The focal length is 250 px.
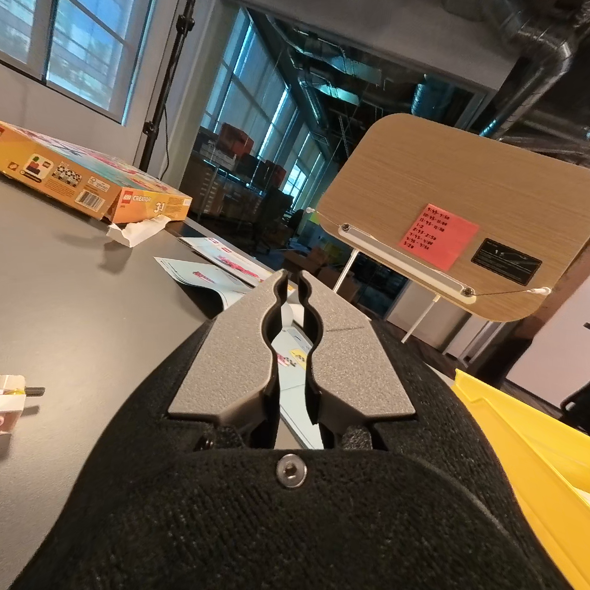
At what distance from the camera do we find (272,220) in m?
3.923

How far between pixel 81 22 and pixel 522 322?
472.7cm

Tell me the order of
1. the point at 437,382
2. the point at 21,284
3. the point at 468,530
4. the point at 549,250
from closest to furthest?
1. the point at 468,530
2. the point at 437,382
3. the point at 21,284
4. the point at 549,250

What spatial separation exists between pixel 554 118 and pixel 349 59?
227.6 centimetres

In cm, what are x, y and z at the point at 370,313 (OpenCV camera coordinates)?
(114.2, 29.4, 386.5)

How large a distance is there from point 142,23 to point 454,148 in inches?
149.77

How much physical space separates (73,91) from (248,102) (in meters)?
2.754

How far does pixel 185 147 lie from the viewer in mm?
3224

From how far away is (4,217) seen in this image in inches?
10.88

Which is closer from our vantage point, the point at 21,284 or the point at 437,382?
the point at 437,382

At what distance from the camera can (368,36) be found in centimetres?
233.4

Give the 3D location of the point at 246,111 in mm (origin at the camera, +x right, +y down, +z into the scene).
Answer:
(-854, -3183, 4423)

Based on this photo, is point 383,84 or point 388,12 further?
point 383,84

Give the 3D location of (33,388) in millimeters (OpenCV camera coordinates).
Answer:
(-141, 51, 136)

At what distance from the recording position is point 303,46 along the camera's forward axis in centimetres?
326.6

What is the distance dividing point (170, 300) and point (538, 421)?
379 millimetres

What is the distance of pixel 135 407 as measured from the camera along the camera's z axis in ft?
0.216

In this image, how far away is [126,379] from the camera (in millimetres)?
177

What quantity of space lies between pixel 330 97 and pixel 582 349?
18.293 feet

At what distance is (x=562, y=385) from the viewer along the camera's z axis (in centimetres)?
378.5

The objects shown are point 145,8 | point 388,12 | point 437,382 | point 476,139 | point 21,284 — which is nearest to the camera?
point 437,382

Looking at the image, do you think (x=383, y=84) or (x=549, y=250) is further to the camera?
(x=383, y=84)

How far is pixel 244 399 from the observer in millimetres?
67
